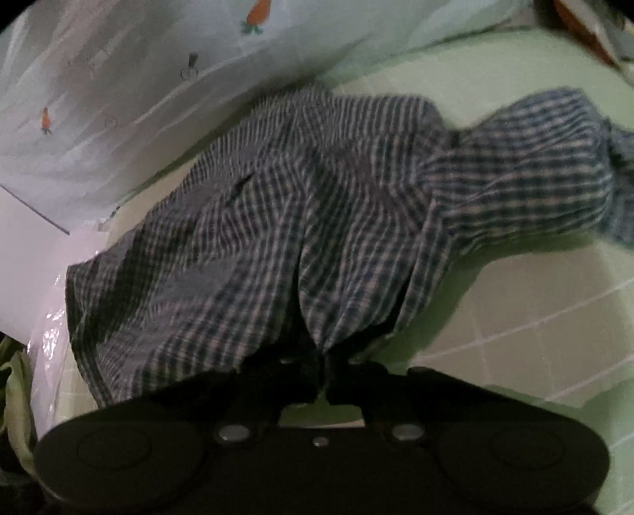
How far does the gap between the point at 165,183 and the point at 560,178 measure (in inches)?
24.22

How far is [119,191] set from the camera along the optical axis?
1.804 ft

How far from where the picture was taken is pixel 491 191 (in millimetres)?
135

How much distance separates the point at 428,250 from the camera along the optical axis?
14.7 cm

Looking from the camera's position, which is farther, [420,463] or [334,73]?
[334,73]

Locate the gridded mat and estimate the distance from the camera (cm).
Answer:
[555,309], 13.0 cm

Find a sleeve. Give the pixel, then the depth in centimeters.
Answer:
(535, 166), 12.0 centimeters

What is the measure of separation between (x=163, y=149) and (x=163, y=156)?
2.2 cm

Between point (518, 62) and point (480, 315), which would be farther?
point (518, 62)

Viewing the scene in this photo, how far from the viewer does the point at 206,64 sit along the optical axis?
0.343 meters

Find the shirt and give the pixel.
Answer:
(297, 222)

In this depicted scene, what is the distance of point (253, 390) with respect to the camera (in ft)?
0.245

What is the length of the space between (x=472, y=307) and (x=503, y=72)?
1.049ft

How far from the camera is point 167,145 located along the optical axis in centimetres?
47.0

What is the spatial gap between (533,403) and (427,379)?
3.66 inches

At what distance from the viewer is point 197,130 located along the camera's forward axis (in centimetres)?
45.7

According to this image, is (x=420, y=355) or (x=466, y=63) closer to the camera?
(x=420, y=355)

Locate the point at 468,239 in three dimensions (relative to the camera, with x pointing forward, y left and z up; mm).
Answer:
(151, -82, 20)

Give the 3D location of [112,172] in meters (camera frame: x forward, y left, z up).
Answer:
(0.493, 0.453, 0.221)

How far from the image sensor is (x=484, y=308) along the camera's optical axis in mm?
153
